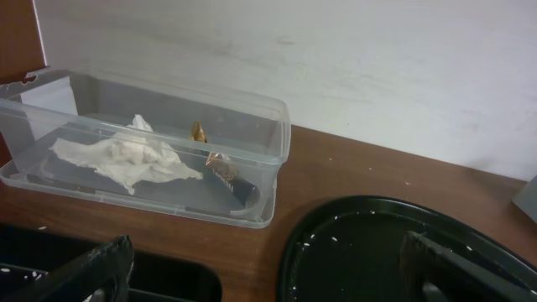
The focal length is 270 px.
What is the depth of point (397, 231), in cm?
38.4
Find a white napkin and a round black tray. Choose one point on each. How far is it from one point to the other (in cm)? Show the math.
White napkin: at (129, 158), depth ≈ 30.8 cm
Round black tray: at (340, 259), depth ≈ 31.8 cm
Offset in the image plane ≈ 26.9 cm
Depth offset = 31.8 - 30.8 = 1.0 cm
Straight-line distance = √(offset in the image plane² + depth offset²) = √(26.9² + 1.0²) = 26.9 cm
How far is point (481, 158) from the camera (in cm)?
63.1
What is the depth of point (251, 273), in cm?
28.1
